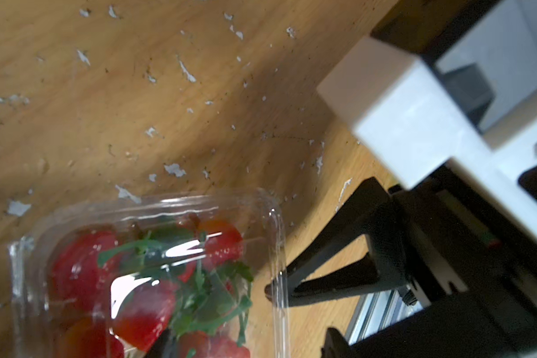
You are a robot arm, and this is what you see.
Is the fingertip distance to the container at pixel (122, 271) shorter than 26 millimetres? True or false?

false

